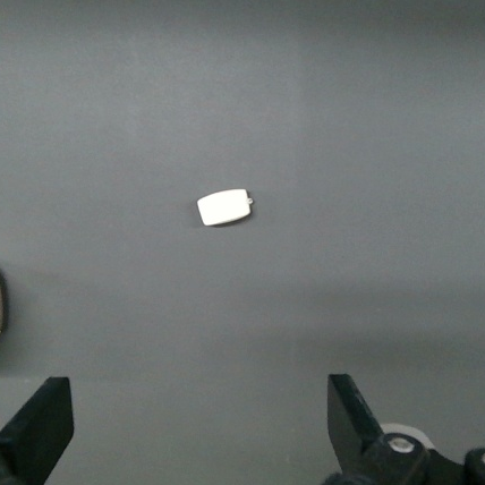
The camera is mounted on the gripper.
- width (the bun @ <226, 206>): 4.0 cm
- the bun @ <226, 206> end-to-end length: 6.6 cm
